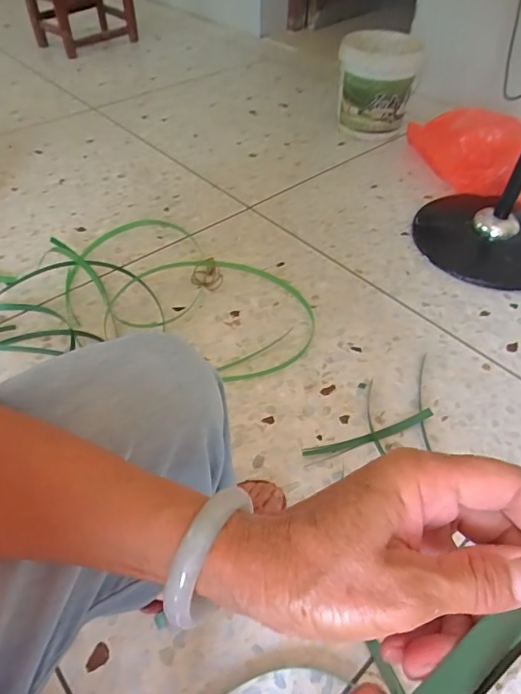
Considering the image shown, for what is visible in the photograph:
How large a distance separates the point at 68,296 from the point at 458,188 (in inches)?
42.50

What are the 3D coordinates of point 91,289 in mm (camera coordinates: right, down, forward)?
(-385, -131, 1046)

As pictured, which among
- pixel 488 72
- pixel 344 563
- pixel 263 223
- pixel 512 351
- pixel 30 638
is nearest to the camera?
pixel 344 563

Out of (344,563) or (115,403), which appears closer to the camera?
(344,563)

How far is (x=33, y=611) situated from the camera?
0.861 feet

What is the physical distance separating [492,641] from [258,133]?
1.588m

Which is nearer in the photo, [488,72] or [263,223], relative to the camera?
[263,223]

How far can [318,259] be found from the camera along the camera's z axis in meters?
1.115

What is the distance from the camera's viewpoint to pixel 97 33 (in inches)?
85.43

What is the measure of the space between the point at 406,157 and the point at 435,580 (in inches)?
58.64

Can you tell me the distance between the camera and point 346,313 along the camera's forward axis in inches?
39.34

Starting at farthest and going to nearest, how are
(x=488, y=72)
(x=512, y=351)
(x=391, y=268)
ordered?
(x=488, y=72) → (x=391, y=268) → (x=512, y=351)

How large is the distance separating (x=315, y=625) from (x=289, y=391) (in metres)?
0.705

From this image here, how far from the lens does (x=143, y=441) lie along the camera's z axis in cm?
26.8

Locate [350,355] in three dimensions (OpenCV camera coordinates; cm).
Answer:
(18.2, 1.7, 92.5)

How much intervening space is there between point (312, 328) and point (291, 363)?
0.108 meters

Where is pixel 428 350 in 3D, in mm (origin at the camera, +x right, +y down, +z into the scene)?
(345, 7, 941)

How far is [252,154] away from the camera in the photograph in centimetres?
144.6

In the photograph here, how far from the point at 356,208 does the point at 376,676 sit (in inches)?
41.16

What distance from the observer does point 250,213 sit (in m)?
1.244

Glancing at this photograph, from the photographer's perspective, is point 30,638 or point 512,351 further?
point 512,351

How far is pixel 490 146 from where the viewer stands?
124.4 centimetres

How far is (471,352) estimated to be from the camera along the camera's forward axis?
0.939m
